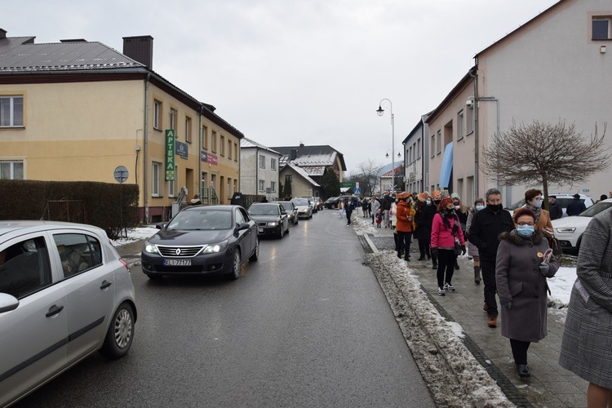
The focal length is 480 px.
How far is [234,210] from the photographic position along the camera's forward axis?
432 inches

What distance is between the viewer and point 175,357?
4961mm

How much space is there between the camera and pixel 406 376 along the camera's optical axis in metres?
4.46

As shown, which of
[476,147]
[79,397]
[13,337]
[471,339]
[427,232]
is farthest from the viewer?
[476,147]

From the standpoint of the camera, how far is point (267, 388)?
4172 mm

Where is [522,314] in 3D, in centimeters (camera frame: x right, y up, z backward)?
(200, -102, -441)

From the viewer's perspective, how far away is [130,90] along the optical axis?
23047 millimetres

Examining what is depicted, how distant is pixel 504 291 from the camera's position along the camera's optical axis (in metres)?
4.47

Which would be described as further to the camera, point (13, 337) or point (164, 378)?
point (164, 378)

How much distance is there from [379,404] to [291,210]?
82.0 feet

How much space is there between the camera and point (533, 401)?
3.79 meters

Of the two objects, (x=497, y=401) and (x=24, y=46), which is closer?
(x=497, y=401)

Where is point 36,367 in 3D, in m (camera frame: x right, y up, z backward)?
(-1.96, -1.19, -3.47)

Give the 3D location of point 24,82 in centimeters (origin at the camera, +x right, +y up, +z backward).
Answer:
(-1395, 606, -2367)

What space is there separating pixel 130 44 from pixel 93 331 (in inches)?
1129

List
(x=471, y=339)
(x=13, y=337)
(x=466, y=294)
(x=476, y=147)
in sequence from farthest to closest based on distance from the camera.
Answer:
(x=476, y=147) > (x=466, y=294) > (x=471, y=339) > (x=13, y=337)

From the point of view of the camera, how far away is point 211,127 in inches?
1400

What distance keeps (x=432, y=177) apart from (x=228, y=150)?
57.5ft

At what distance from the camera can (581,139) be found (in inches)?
571

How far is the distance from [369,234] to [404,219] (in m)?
8.80

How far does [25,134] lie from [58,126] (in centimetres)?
173

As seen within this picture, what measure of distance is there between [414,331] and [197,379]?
2819 mm

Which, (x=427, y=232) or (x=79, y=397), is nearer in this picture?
(x=79, y=397)
